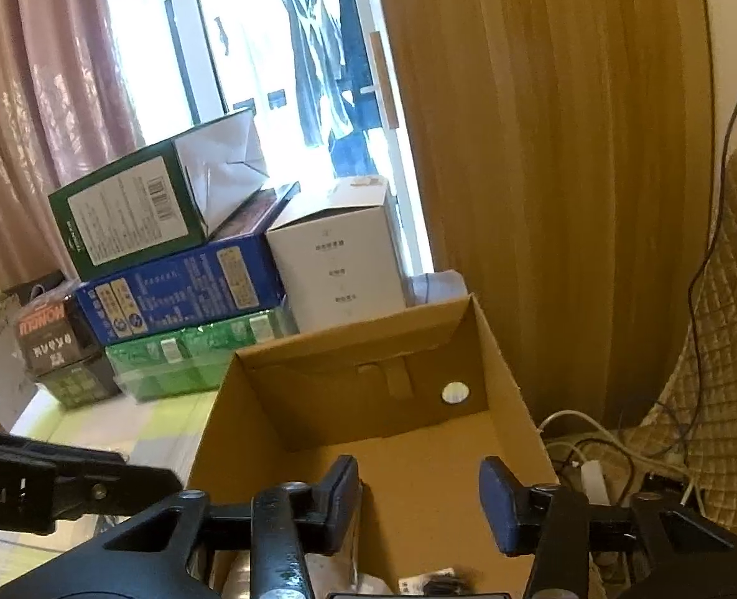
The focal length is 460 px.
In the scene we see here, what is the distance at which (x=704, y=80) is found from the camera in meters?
0.53

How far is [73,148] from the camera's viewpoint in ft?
4.51

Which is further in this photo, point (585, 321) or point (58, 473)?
point (585, 321)

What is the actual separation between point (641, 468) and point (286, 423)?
57.7 centimetres

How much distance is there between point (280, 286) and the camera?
0.52m

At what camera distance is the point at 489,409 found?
1.384 ft

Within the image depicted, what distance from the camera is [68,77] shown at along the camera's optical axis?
4.112 ft

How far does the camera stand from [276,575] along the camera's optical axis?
60 millimetres

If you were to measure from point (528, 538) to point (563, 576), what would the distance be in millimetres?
31

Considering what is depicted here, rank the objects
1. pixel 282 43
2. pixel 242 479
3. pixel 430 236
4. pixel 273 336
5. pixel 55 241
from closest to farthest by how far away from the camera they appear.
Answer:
pixel 242 479 < pixel 273 336 < pixel 430 236 < pixel 55 241 < pixel 282 43

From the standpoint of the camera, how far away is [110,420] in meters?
0.58

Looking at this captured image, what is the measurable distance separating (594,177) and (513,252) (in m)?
0.17

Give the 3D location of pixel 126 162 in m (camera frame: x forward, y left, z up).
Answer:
(0.443, 0.263, 0.154)

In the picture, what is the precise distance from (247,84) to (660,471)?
195.7cm

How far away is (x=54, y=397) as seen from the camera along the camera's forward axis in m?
0.61

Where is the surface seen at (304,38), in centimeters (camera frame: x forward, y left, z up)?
(180.6, 30.4, 115.1)

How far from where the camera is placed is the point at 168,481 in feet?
0.49

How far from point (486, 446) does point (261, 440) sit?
19.9cm

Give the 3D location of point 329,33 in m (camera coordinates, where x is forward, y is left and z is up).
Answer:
(1.934, 0.211, 1.253)

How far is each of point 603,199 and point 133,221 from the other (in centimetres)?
64.6

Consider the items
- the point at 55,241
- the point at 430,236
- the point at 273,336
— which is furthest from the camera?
the point at 55,241

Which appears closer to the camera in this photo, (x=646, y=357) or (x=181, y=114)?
(x=646, y=357)

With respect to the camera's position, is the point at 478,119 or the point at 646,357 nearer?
the point at 478,119
